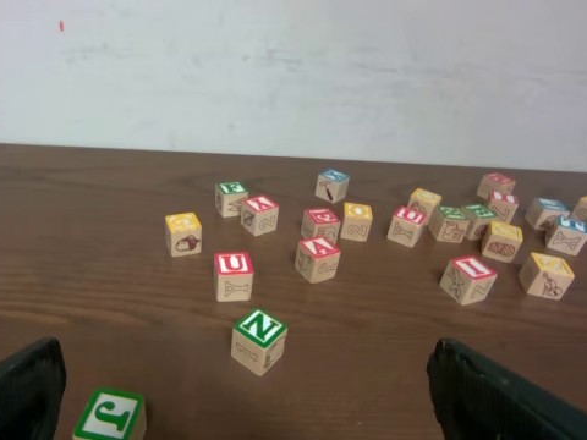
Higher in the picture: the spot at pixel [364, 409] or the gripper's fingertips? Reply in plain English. In the picture, the gripper's fingertips appear higher than the spot at pixel [364, 409].
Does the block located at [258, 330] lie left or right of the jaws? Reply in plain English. Relative to my fingers, the block located at [258, 330] is on my right.
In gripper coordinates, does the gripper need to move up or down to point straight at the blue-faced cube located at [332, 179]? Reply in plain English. For pointing at the blue-faced cube located at [332, 179], the required vertical shift in the tool frame is down.
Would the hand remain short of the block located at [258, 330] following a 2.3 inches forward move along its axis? Yep.
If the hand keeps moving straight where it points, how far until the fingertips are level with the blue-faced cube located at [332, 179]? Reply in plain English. The fingertips would draw even with the blue-faced cube located at [332, 179] after a forward move of 15.7 inches.
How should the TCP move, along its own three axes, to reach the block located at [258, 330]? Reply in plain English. In the end effector's own frame, reaching the block located at [258, 330] takes a move of 0.4 inches right, 4.7 inches down and 5.7 inches forward.
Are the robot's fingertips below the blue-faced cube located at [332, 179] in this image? Yep.
